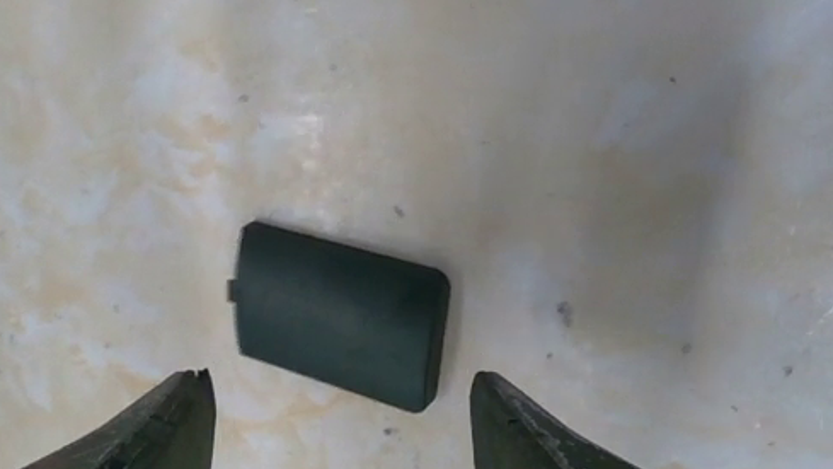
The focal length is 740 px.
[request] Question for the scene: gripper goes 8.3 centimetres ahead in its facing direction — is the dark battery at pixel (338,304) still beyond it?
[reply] No
